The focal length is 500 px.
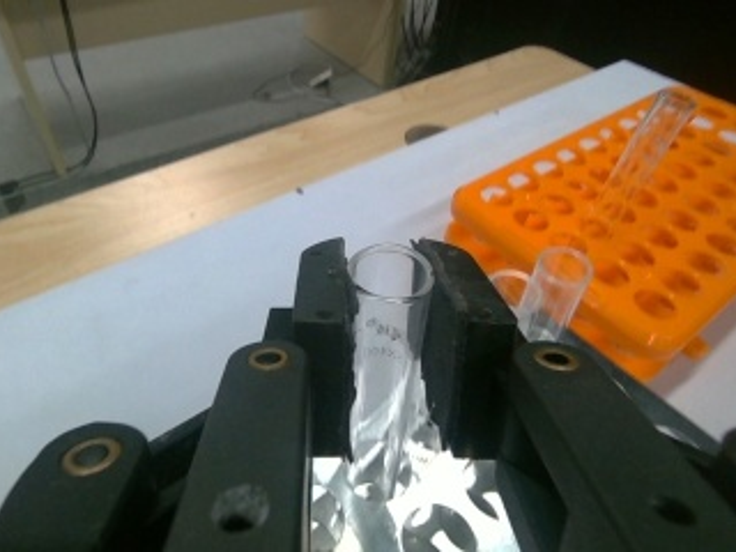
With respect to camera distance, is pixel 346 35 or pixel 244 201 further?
pixel 346 35

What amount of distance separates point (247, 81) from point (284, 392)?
1986mm

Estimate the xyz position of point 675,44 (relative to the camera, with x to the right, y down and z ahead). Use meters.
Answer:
(0.608, -0.460, 1.033)

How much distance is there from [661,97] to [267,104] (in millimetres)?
1690

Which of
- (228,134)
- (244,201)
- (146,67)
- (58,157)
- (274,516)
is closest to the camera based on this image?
(274,516)

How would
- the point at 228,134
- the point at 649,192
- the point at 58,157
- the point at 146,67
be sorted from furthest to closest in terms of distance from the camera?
1. the point at 146,67
2. the point at 228,134
3. the point at 58,157
4. the point at 649,192

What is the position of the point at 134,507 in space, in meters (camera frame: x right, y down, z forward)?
(-0.026, 0.026, 0.054)

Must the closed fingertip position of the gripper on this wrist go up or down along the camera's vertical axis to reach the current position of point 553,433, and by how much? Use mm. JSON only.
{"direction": "down", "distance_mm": 17}

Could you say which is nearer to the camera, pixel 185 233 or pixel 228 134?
pixel 185 233

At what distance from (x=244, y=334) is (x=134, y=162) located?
4.629ft

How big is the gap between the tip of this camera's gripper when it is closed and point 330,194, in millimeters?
229

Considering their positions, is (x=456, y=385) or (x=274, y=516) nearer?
(x=274, y=516)

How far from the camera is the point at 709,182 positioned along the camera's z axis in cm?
29.4

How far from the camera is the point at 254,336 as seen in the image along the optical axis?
25.0 centimetres

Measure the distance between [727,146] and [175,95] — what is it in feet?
5.831

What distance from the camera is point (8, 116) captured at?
62.69 inches

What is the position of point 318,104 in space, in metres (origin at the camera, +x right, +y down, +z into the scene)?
(-0.179, -0.611, 1.771)

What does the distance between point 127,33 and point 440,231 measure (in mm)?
1299

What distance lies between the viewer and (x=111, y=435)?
0.060 meters

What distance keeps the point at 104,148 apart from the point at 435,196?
1473mm

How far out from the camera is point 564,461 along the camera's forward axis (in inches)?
2.33

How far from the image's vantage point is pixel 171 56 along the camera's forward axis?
1.959 metres

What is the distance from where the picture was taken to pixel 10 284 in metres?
0.279

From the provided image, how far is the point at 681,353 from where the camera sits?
0.888ft

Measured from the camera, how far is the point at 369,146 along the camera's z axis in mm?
416

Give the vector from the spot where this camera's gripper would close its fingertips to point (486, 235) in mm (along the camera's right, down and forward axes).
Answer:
(57, -22, 143)

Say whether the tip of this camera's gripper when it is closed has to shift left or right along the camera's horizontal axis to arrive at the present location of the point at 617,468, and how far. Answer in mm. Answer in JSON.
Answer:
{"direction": "right", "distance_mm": 25}
